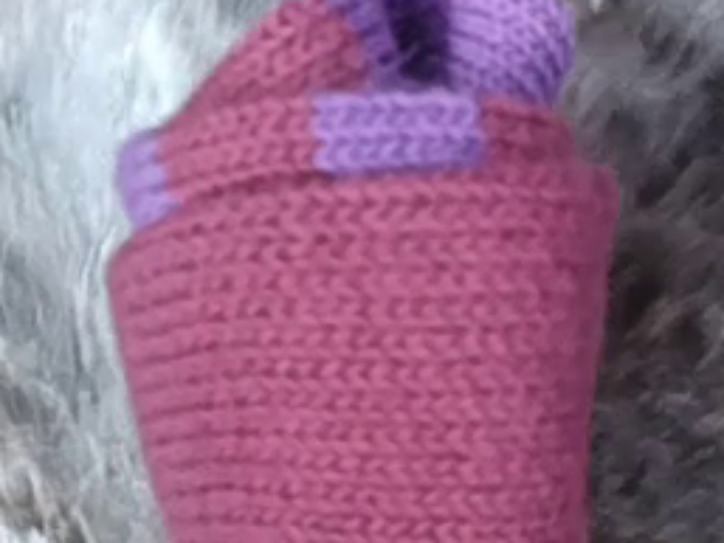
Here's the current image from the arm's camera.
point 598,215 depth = 63 millimetres.
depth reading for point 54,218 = 132 millimetres.
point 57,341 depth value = 135 millimetres.
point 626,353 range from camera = 118 millimetres.
